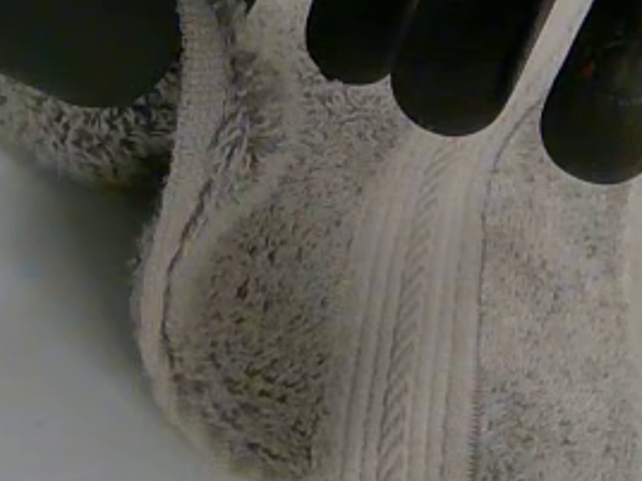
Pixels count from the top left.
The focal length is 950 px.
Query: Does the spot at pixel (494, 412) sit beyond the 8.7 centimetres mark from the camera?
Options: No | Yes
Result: Yes
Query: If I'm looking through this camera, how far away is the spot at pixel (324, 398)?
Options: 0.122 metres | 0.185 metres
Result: 0.185 metres
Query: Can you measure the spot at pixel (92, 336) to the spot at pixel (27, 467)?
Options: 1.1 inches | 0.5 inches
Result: 1.1 inches
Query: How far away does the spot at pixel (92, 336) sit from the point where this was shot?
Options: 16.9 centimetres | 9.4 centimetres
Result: 16.9 centimetres
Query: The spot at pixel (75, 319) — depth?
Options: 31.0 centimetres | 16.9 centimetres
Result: 16.9 centimetres
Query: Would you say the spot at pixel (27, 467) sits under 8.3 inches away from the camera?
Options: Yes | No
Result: Yes
